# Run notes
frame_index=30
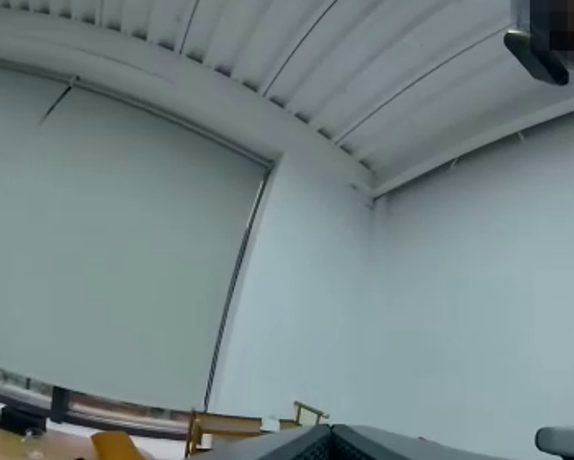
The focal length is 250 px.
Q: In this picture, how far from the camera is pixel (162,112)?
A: That's 1.74 m.
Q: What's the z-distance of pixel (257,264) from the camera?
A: Looks like 1.58 m.
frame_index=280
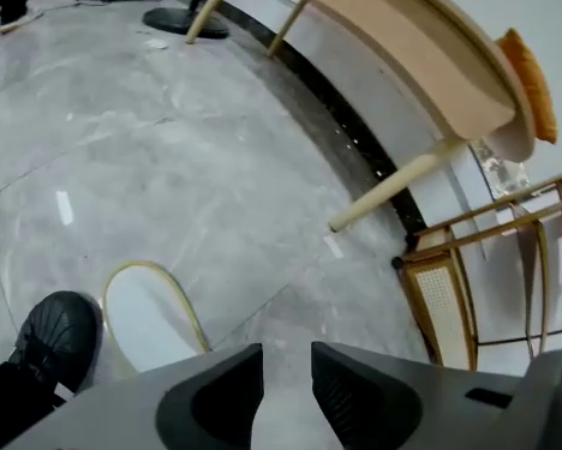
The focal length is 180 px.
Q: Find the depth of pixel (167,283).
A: Close to 0.23 m.
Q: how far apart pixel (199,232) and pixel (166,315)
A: Somewhere around 0.14 m.
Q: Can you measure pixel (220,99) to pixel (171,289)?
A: My estimate is 0.50 m.
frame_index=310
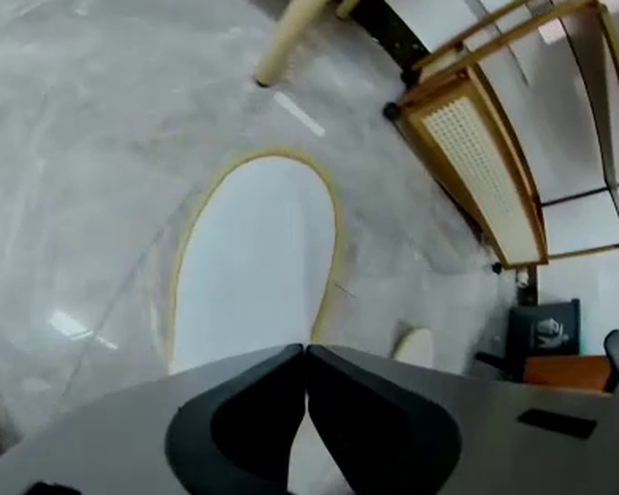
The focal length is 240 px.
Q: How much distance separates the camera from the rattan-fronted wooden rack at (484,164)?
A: About 0.45 m.
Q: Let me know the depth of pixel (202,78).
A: Close to 0.27 m.
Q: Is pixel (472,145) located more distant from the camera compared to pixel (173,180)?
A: Yes
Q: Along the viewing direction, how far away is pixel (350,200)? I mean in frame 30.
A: About 2.18 m.
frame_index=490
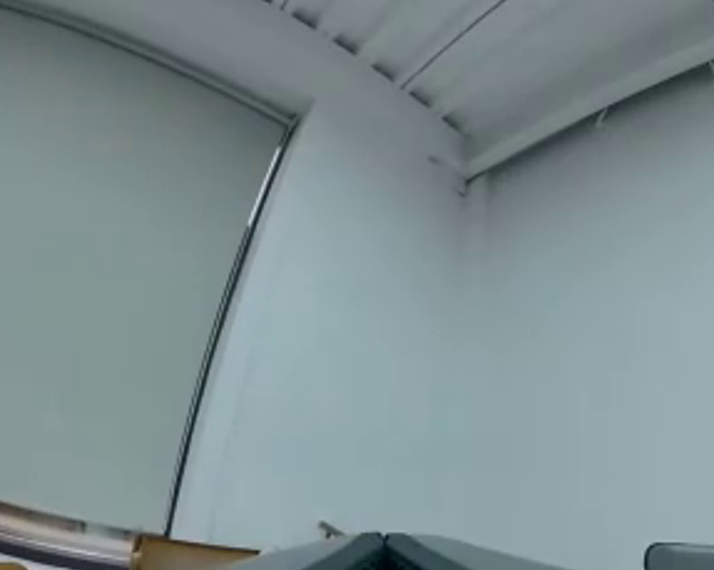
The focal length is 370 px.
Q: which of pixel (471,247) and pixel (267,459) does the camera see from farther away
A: Pixel (471,247) is more distant.
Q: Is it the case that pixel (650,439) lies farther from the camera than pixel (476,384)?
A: No
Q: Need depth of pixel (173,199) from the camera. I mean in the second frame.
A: It's roughly 0.29 m from the lens.
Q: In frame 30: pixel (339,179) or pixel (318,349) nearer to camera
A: Closer: pixel (318,349)
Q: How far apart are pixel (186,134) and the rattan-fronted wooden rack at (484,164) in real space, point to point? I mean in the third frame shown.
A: Estimated: 0.58 m.
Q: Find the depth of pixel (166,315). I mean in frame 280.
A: 0.21 m from the camera.
